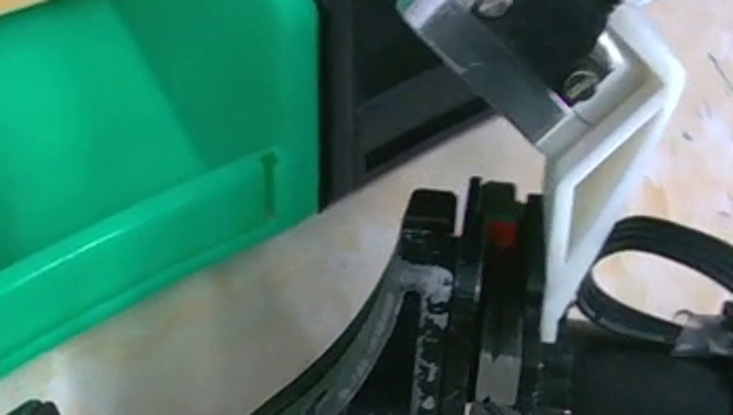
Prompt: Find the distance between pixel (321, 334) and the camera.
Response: 28.6 centimeters

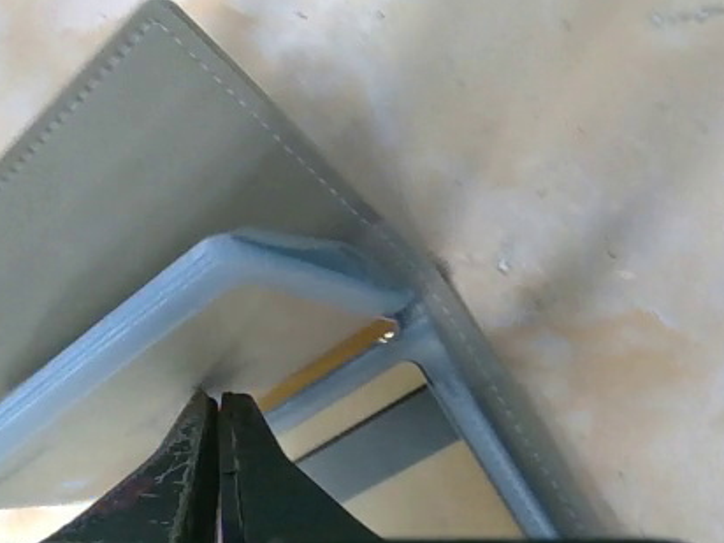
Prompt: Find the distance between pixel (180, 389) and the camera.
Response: 13.7 centimeters

